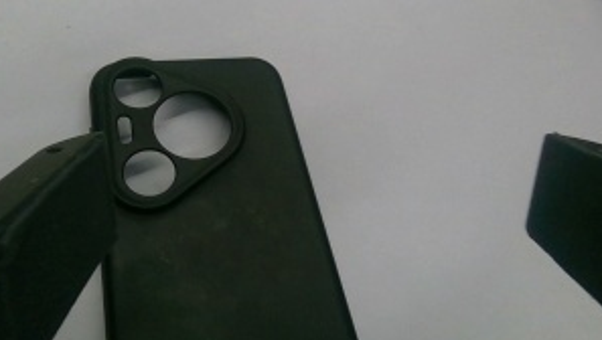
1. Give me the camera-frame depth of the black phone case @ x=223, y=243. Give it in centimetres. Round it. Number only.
15
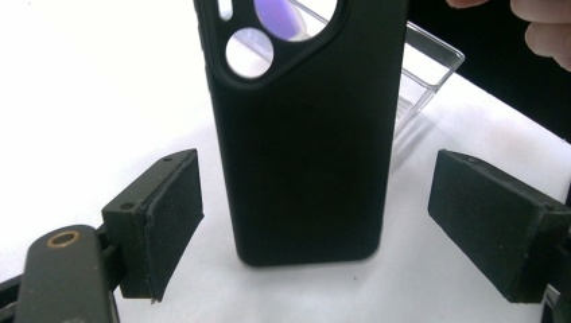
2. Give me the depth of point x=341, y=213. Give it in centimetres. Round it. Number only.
16
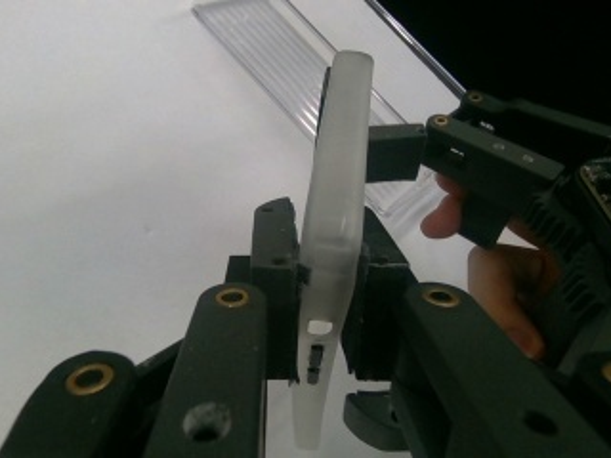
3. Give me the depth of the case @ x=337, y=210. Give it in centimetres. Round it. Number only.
8
